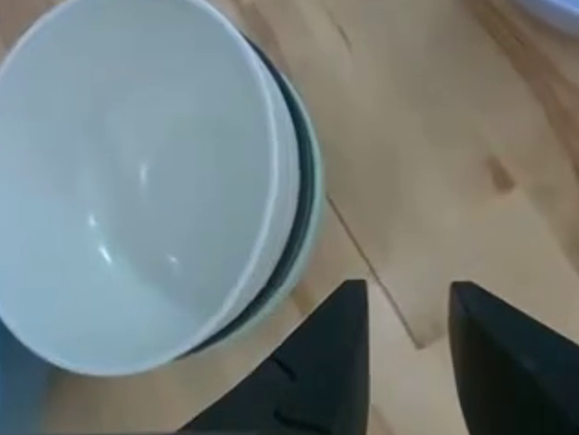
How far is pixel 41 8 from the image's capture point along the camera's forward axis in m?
0.402

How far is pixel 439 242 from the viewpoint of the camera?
29.8cm

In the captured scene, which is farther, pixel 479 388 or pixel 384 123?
pixel 384 123

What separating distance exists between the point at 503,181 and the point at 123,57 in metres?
0.187

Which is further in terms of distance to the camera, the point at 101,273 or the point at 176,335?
the point at 101,273

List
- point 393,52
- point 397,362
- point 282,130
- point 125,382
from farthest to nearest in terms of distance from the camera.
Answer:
point 125,382 → point 393,52 → point 397,362 → point 282,130

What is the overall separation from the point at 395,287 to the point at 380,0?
0.159 meters

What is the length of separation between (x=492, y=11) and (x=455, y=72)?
3.8 cm

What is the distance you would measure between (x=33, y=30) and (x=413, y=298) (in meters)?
0.206

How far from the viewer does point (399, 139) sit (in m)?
0.312

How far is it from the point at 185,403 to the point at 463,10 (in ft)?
0.854

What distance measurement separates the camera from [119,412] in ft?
1.131

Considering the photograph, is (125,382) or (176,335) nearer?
(176,335)

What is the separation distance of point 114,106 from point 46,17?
0.046 metres

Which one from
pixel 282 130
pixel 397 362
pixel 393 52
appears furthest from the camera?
pixel 393 52

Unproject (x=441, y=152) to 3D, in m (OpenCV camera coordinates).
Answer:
(0.080, -0.034, 0.304)

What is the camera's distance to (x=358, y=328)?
3.26 inches

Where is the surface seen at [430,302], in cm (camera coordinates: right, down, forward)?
(7.2, 4.3, 29.6)

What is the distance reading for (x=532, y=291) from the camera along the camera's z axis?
28.0 cm

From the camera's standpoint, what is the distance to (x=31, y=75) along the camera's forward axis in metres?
0.251

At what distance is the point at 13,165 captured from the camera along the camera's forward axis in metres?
0.261

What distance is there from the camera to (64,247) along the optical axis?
27.3 centimetres

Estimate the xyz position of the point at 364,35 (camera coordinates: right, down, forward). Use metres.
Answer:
(0.042, -0.101, 0.327)
